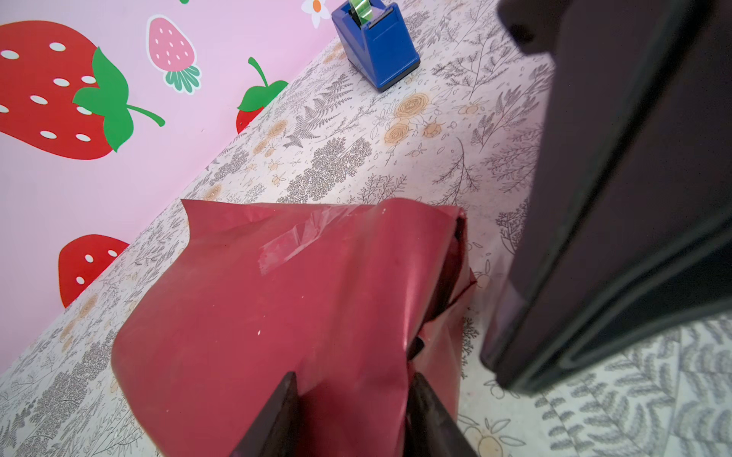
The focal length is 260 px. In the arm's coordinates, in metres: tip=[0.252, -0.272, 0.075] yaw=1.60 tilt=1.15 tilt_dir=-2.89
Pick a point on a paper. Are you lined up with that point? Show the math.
Paper: pixel (258, 316)
Where the gripper would land if lowered vertically: (353, 387)
Error right in the picture ≈ -0.047 m
Error up in the picture ≈ 0.031 m
Picture right, in the arm's axes = (cos(yaw), sin(yaw)) = (cos(1.60), sin(1.60)) = (-0.029, 1.000)
Picture up, in the arm's axes = (-sin(yaw), cos(yaw)) = (-1.000, -0.029)
Move = error right · picture right + error up · picture up = -0.047 · (-0.029, 1.000) + 0.031 · (-1.000, -0.029) = (-0.030, -0.048) m
New position = tip + move = (0.252, -0.272) + (-0.030, -0.048) = (0.222, -0.320) m
Distance to move = √((-0.030)² + (-0.048)²) = 0.057 m
Lined up (within 0.02 m)? 0.057 ≥ 0.02, so no
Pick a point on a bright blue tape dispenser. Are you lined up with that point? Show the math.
Bright blue tape dispenser: pixel (376, 47)
Where the gripper would land if lowered vertically: (353, 387)
Error right in the picture ≈ 0.021 m
Error up in the picture ≈ 0.334 m
Picture right, in the arm's axes = (cos(yaw), sin(yaw)) = (cos(1.60), sin(1.60)) = (-0.029, 1.000)
Picture up, in the arm's axes = (-sin(yaw), cos(yaw)) = (-1.000, -0.029)
Move = error right · picture right + error up · picture up = 0.021 · (-0.029, 1.000) + 0.334 · (-1.000, -0.029) = (-0.335, 0.011) m
New position = tip + move = (0.252, -0.272) + (-0.335, 0.011) = (-0.083, -0.261) m
Distance to move = √((-0.335)² + 0.011²) = 0.335 m
Lined up (within 0.02 m)? 0.335 ≥ 0.02, so no
